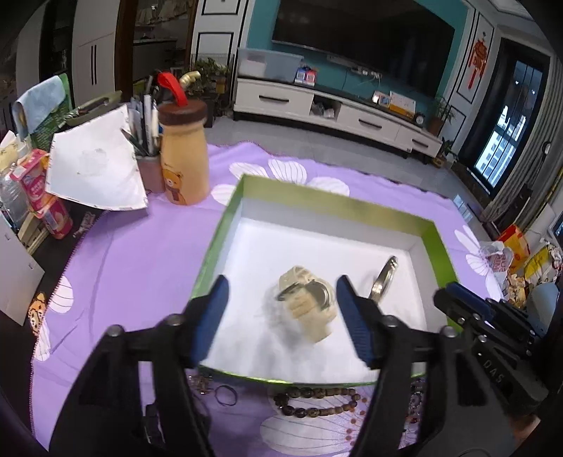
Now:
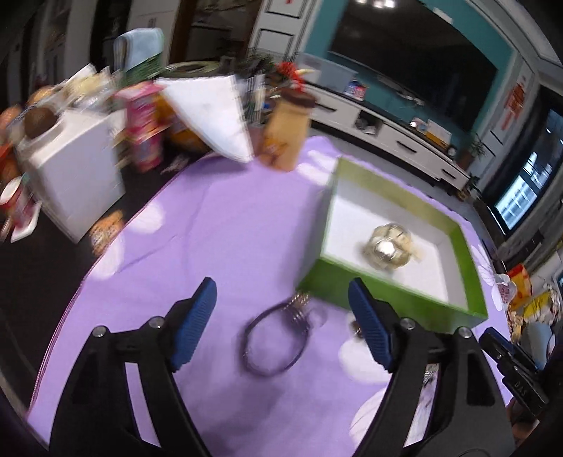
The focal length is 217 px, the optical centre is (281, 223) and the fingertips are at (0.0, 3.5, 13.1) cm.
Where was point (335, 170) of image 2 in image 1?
[235, 194]
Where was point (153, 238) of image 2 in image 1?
[68, 316]
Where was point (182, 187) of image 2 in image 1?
[86, 253]
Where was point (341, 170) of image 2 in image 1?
[246, 191]
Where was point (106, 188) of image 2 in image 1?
[27, 271]
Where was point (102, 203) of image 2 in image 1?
[28, 285]
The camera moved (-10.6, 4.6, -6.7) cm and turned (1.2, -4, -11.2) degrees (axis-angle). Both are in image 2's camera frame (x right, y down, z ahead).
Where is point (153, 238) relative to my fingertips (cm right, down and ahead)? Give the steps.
In image 1: (68, 316)
Lens distortion: too large to triangulate
Depth ≈ 21.6 cm
Right of the camera ≈ -14.7 cm
Down from the camera ≈ 1.7 cm
From the fingertips = (right, down, depth) − fingertips = (-14.7, 1.7, 21.6) − (0.0, 3.5, 13.1) = (-14.7, -1.8, 8.5) cm
Between the fingers? no
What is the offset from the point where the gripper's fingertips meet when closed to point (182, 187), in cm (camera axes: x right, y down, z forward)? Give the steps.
In image 1: (86, 253)
Lens distortion: too large to triangulate
Depth ≈ 28.0 cm
Right of the camera ≈ -13.9 cm
Down from the camera ≈ -5.1 cm
From the fingertips = (right, down, depth) − fingertips = (-13.9, -5.1, 28.0) − (0.0, 3.5, 13.1) = (-13.9, -8.6, 14.9) cm
Between the fingers? no
